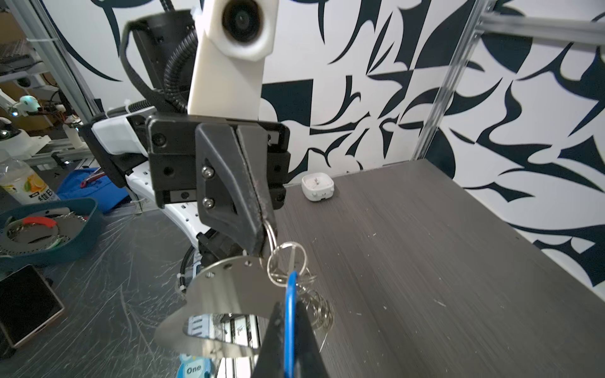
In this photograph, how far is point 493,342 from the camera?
39.1cm

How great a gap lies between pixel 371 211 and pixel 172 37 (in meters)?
0.590

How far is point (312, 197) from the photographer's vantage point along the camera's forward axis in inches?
25.24

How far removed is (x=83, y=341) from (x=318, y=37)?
2.576 feet

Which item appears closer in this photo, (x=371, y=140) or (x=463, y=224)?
(x=463, y=224)

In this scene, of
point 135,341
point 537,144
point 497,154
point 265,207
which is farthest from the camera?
point 497,154

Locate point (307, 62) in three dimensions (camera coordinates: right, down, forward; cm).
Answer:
(4.9, -32.1, 56.1)

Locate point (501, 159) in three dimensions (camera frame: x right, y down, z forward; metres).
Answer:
(0.609, -0.086, 0.606)

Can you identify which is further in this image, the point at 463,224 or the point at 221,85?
the point at 463,224

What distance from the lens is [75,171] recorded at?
724 millimetres

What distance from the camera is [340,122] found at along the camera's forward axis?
699mm

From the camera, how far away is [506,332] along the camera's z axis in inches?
15.85

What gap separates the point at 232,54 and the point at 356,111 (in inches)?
25.66

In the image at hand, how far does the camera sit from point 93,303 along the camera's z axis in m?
0.440

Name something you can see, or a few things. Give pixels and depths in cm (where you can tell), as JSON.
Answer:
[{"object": "silver split ring", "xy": [271, 231]}, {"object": "blue tag", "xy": [290, 307], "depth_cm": 7.9}, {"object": "keyring", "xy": [305, 257]}]

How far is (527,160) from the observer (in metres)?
0.553

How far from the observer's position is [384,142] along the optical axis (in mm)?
802

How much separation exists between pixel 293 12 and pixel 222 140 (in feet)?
1.683
